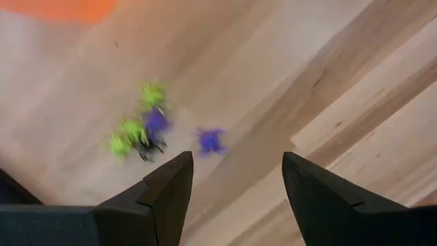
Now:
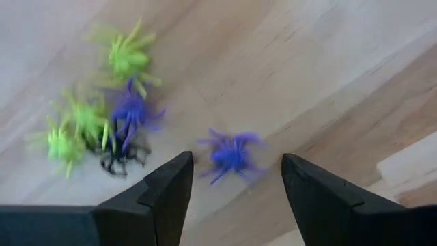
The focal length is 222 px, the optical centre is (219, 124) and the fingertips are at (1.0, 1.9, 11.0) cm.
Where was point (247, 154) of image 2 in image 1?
[219, 140]
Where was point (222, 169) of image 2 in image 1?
[206, 150]
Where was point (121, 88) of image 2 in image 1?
[149, 111]
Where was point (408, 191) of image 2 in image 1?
[313, 152]
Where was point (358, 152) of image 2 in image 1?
[278, 132]
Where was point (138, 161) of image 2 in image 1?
[160, 151]
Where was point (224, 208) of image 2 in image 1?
[210, 175]
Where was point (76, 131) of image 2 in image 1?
[126, 137]
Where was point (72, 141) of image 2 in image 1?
[123, 143]
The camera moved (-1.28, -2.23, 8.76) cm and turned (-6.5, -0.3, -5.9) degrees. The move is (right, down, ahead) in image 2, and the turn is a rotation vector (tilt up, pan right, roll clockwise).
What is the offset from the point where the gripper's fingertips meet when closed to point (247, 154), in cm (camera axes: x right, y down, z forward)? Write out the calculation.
In image 1: (219, 140)
Lens distortion: small
Corrected for the turn = (219, 140) rotated by (6.5, 0.3, 5.9) degrees = (220, 115)
Parallax in y = 115 - 154 = -39 px
Pixels from centre = 115 - 124 = -9 px
Depth = (focal length * move down - pixels from centre * move ahead) / parallax = (222 * (-2.23) - (-9) * 8.76) / (-39) = (-495.06 - (-78.84)) / (-39) = -416.22 / (-39) = 10.7 cm
Right of the camera = (x - centre x) * depth / focal length = (247 - 219) * 10.7 / 222 = 1.3 cm
Down from the camera = (y - centre y) * depth / focal length = (154 - 124) * 10.7 / 222 = 1.4 cm
Offset = (right, down, depth) - fingertips = (1.3, 1.4, 10.7) - (1.0, 1.9, 11.0) = (0.3, -0.5, -0.3) cm
Between the fingers? yes
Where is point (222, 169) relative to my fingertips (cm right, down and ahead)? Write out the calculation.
In image 1: (206, 150)
Lens distortion: small
Corrected for the turn = (206, 150) rotated by (6.5, 0.3, 5.9) degrees = (206, 123)
Parallax in y = 123 - 169 = -46 px
Pixels from centre = 123 - 124 = -1 px
Depth = (focal length * move down - pixels from centre * move ahead) / parallax = (222 * (-2.23) - (-1) * 8.76) / (-46) = (-495.06 - (-8.76)) / (-46) = -486.3 / (-46) = 10.6 cm
Right of the camera = (x - centre x) * depth / focal length = (222 - 219) * 10.6 / 222 = 0.1 cm
Down from the camera = (y - centre y) * depth / focal length = (169 - 124) * 10.6 / 222 = 2.1 cm
Offset = (right, down, depth) - fingertips = (0.1, 2.1, 10.6) - (1.0, 1.9, 11.0) = (-0.9, 0.2, -0.4) cm
Between the fingers? yes
